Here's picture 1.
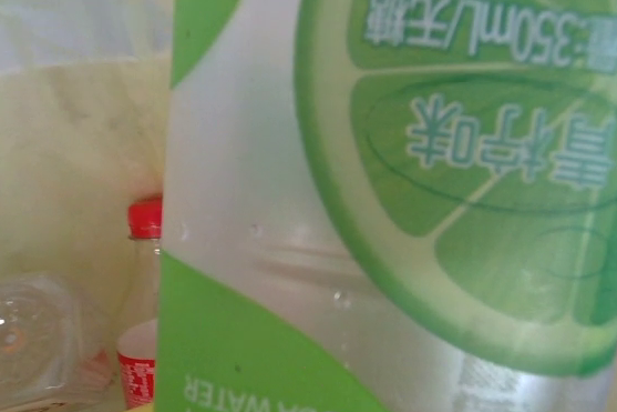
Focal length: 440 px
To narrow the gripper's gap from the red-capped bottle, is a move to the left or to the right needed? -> left
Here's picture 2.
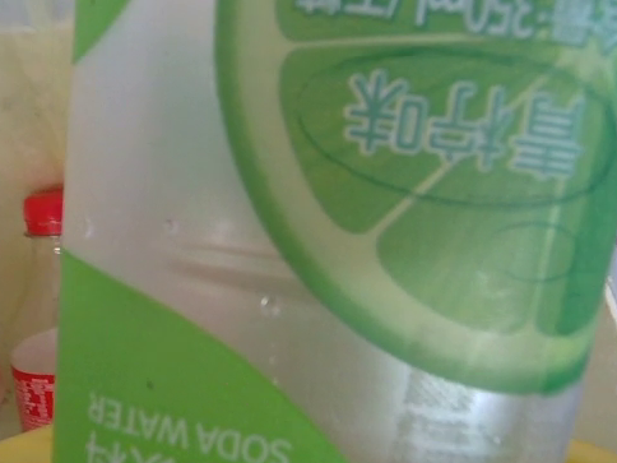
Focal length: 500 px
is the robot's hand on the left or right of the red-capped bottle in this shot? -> right
